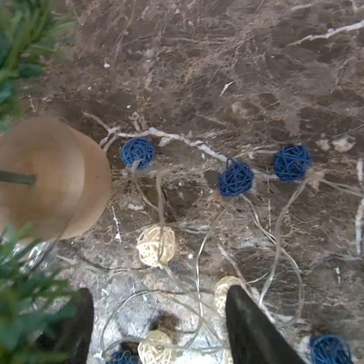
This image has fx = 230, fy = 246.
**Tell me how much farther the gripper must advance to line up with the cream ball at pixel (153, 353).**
The gripper's remaining advance to be level with the cream ball at pixel (153, 353) is 43 mm.

